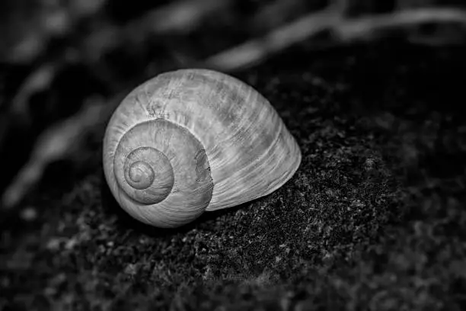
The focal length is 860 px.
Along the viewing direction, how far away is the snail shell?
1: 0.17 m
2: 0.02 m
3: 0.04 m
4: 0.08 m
1
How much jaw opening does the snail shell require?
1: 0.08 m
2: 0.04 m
2
